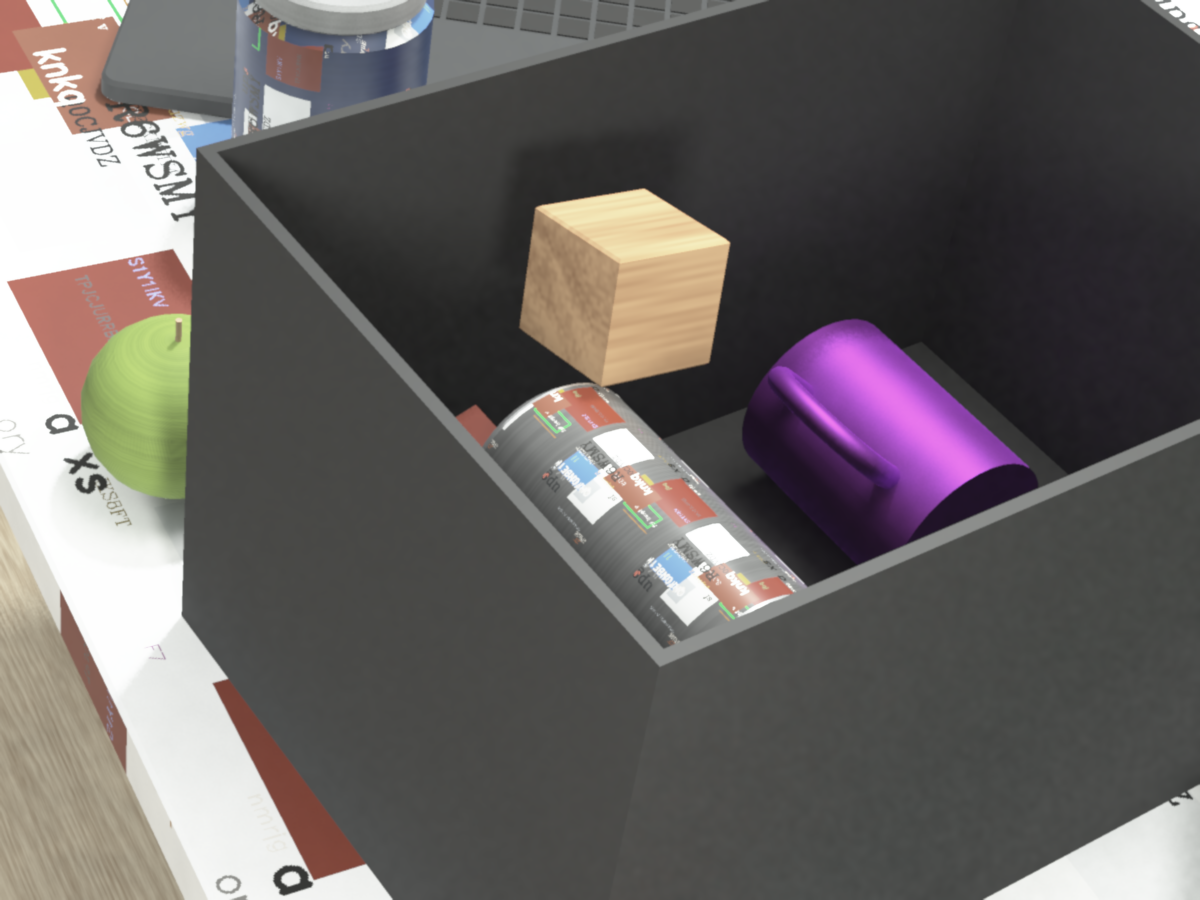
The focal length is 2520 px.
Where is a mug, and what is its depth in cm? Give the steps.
Position in the image: (874, 443)
Endpoints: (812, 519), (942, 389)
Apparent size = sqrt((942 - 812)**2 + (519 - 389)**2) = 184 px
Physical size ~ 7.4 cm
Distance = focal length * physical size / apparent size = 2520 * 7.4 / 184 = 101.3 cm
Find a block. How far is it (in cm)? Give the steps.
Position in the image: (623, 286)
Endpoints: (527, 275), (719, 301)
Apparent size = sqrt((719 - 527)**2 + (301 - 275)**2) = 194 px
Physical size ~ 6.6 cm
Distance = focal length * physical size / apparent size = 2520 * 6.6 / 194 = 85.7 cm
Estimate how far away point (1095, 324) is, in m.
1.05
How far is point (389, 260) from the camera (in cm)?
90.6
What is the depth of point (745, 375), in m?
1.08
